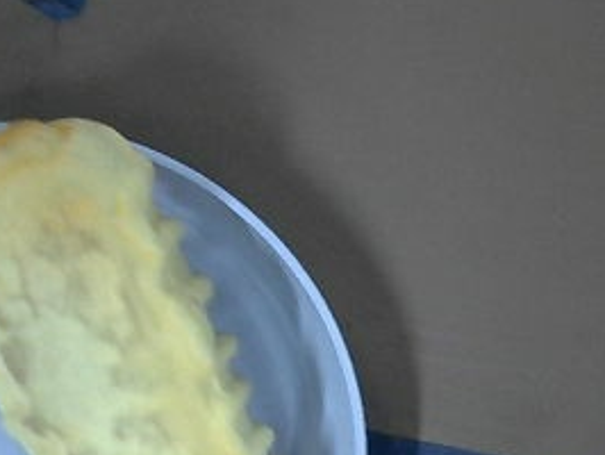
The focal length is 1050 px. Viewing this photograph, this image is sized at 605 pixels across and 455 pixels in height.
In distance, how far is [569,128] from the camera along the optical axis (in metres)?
0.319

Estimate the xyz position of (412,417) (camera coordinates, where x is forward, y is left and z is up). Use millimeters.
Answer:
(338, -36, -62)

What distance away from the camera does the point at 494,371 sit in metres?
0.331

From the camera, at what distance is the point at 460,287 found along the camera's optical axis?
1.082ft

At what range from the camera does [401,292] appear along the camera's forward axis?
0.334 meters

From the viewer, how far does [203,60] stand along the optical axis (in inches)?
13.20

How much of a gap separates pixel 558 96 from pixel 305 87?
7.8 cm

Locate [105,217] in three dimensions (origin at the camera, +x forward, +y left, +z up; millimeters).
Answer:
(288, 51, 2)

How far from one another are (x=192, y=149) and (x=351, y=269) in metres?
0.062

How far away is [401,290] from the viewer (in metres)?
0.333

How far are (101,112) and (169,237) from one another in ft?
0.218

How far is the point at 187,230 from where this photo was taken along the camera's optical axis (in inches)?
13.15

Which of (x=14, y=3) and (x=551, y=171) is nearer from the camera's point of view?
(x=551, y=171)

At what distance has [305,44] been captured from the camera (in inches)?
12.97

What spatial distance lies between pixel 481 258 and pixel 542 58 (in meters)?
0.065

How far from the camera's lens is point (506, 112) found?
1.054ft

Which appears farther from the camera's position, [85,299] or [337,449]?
[337,449]

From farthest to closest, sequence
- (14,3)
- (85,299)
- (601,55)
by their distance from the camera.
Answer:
(14,3) > (601,55) > (85,299)

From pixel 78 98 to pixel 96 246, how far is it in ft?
0.237

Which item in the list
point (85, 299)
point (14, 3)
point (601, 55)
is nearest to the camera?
point (85, 299)

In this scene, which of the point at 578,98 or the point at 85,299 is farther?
the point at 578,98

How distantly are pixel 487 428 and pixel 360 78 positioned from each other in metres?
0.119

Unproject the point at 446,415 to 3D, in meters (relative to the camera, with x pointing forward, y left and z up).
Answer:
(0.335, -0.046, -0.061)
